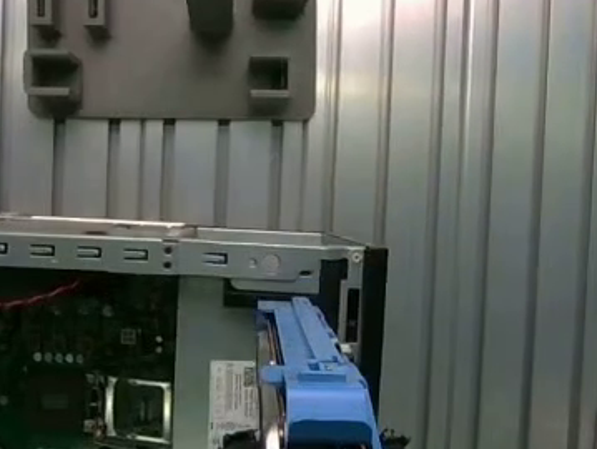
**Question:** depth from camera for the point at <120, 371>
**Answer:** 0.459 metres

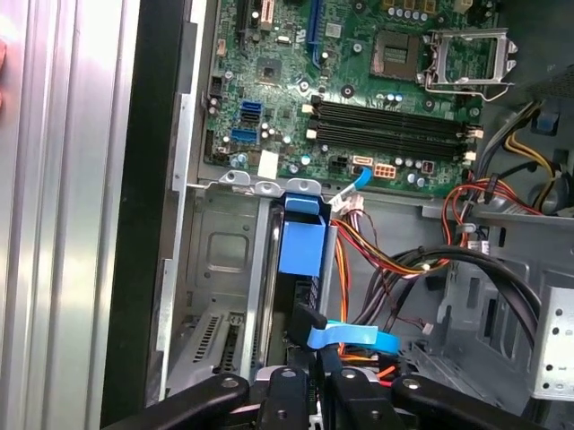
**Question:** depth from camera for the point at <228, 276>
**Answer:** 0.339 metres

